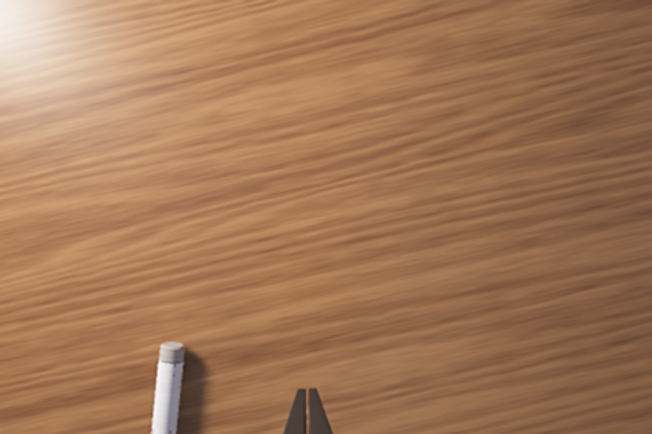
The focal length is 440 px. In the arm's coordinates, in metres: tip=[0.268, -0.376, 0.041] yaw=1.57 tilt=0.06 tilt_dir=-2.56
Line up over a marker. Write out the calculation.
Marker: pixel (165, 416)
Where the gripper would land: (310, 349)
Gap right in the picture ~ -0.075 m
Gap up in the picture ~ -0.031 m
Picture right, in the arm's axes = (cos(yaw), sin(yaw)) = (cos(1.57), sin(1.57)) = (0.001, 1.000)
Picture up, in the arm's axes = (-sin(yaw), cos(yaw)) = (-1.000, 0.001)
Move = gap right * picture right + gap up * picture up = -0.075 * (0.001, 1.000) + (-0.031) * (-1.000, 0.001) = (0.031, -0.075) m
New position = tip + move = (0.268, -0.376) + (0.031, -0.075) = (0.299, -0.451) m
Length of the move = sqrt(0.031**2 + (-0.075)**2) = 0.081 m
Lined up to begin with (within 0.02 m)? 0.081 >= 0.02, so no
